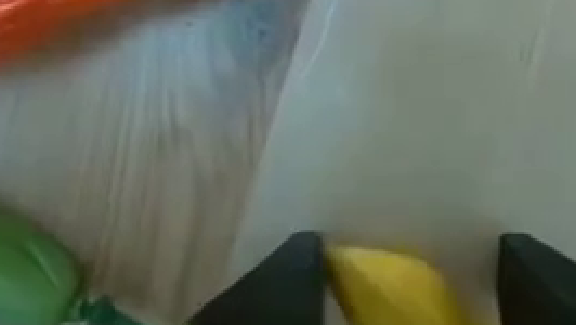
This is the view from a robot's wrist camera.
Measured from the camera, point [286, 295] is 8.3 cm away.
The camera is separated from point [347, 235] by 11.0 cm.
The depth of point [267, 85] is 10.7 cm.
